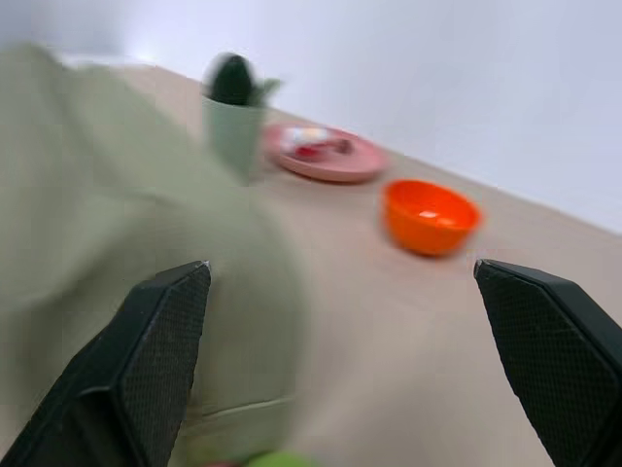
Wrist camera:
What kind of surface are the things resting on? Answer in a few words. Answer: A light beige tabletop
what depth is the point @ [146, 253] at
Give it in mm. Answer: 100 mm, roughly.
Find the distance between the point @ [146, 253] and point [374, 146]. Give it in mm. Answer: My estimate is 586 mm.
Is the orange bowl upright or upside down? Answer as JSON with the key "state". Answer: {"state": "upright"}
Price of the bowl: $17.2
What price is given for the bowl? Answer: The bowl's price is $17.2.
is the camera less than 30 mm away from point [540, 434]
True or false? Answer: False.
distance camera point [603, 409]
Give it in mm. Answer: It's about 61 mm away.
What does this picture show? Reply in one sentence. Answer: A blurry view between two dark gripper fingers shows a grey-green cloth item, a pale green container with a dark green plant-like object, a pink plate with something on it and an orange bowl.
